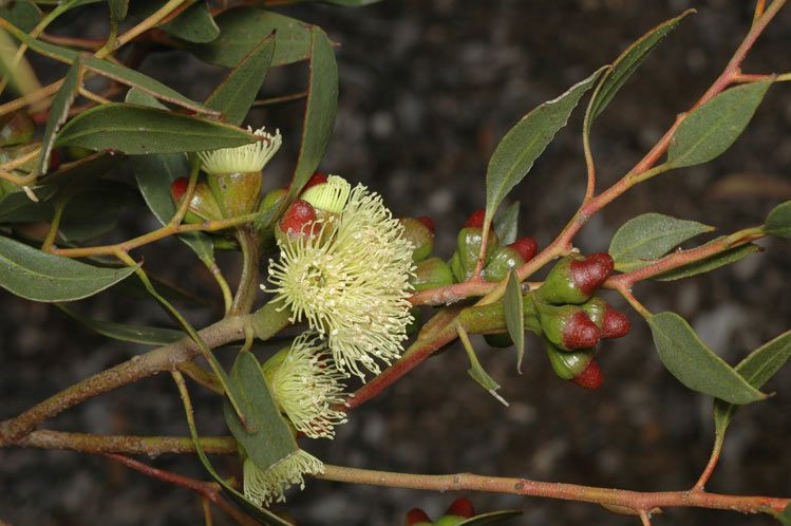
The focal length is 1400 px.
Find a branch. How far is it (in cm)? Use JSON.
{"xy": [557, 490], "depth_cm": 27.6}
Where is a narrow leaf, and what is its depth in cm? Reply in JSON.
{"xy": [148, 130], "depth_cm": 25.9}
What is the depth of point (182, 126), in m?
0.26
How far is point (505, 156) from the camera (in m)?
0.29
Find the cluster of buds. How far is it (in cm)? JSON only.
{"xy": [578, 317], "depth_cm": 26.2}
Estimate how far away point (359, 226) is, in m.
0.28
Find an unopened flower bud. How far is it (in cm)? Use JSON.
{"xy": [576, 279], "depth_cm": 26.3}
